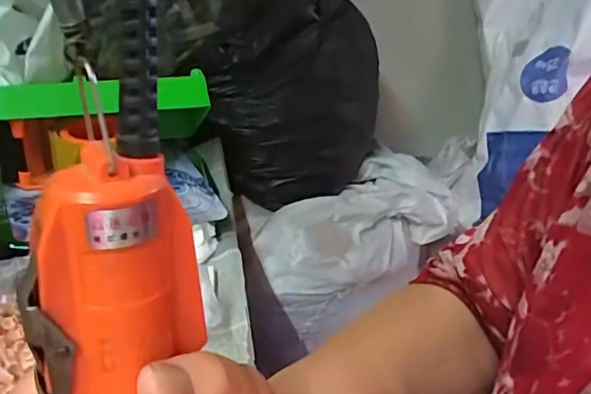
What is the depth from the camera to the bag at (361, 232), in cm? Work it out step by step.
Opposite edges: (269, 283), (480, 200)
Physical span across the view ≈ 29.3 cm
Span in pixels = sqrt((480 - 269)^2 + (283 - 200)^2) = 227 px
Focal length ≈ 540 px
Distance from the camera = focal length * physical span / span in pixels = 540 * 29.3 / 227 = 69.7 cm
